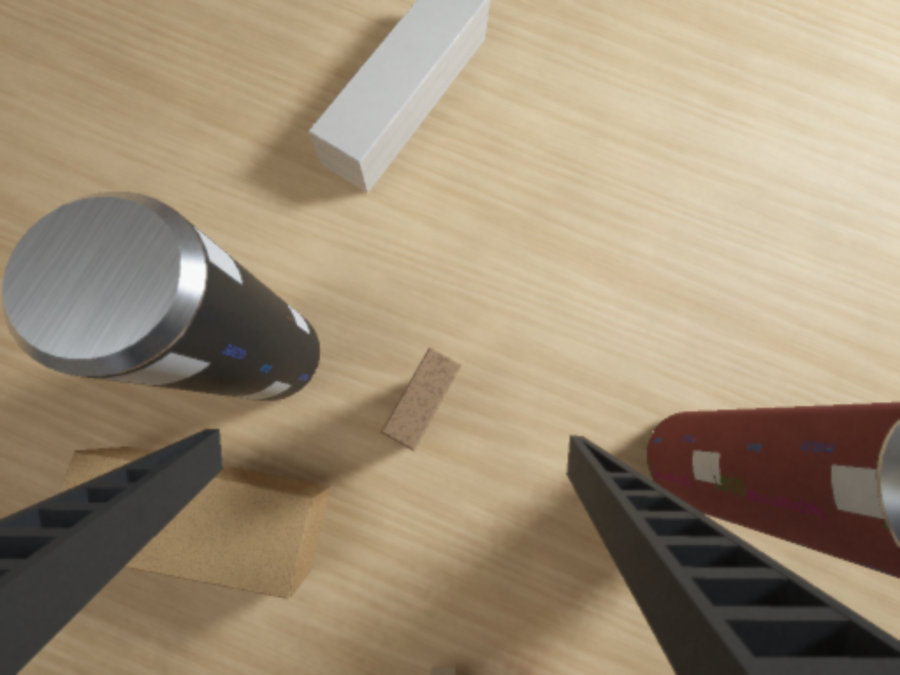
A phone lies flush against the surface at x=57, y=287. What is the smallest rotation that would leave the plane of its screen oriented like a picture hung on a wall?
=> 90°
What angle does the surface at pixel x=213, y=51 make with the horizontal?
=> 0°
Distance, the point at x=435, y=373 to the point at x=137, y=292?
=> 95 mm
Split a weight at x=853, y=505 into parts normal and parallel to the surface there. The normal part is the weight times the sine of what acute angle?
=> 0°
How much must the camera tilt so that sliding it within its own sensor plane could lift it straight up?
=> 78°
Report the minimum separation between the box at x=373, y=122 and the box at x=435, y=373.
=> 118 mm
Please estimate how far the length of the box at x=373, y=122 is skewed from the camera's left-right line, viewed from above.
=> 57°
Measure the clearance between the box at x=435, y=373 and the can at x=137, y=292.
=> 55 mm
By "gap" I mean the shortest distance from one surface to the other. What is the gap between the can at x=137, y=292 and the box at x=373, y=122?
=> 87 mm
